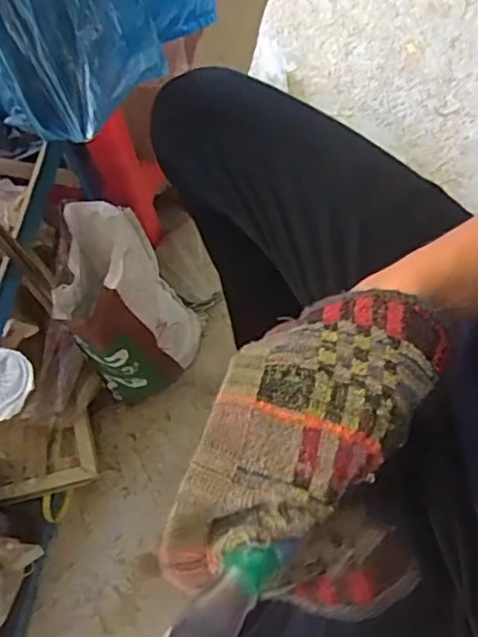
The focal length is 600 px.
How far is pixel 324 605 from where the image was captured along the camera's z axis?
0.943 ft

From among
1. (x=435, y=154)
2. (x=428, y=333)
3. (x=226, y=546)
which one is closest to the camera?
(x=226, y=546)

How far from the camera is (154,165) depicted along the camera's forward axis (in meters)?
0.947

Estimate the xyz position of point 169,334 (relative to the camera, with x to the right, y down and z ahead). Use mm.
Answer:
(-109, 26, 948)

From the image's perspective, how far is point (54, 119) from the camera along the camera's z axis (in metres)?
0.455

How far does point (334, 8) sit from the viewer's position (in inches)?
52.54

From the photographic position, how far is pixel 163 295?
3.121 feet

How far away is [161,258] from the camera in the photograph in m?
1.087

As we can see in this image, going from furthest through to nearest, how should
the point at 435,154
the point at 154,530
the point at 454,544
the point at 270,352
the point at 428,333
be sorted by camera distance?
the point at 435,154
the point at 154,530
the point at 454,544
the point at 428,333
the point at 270,352

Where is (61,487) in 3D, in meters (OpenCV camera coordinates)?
(-0.286, 0.273, 0.958)

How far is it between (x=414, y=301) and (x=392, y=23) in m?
1.212

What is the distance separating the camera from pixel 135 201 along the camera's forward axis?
0.977 meters

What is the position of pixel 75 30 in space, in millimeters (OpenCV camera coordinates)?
(-110, -193, 414)

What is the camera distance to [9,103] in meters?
0.466

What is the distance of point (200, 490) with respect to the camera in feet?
0.786

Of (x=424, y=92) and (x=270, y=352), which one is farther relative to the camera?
(x=424, y=92)

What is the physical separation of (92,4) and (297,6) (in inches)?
41.90

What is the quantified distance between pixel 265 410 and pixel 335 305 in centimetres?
8.1

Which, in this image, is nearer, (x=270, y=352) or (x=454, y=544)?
(x=270, y=352)

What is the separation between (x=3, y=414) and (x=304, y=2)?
1139 millimetres

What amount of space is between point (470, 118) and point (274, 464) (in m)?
1.189

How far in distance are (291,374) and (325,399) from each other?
0.019 meters
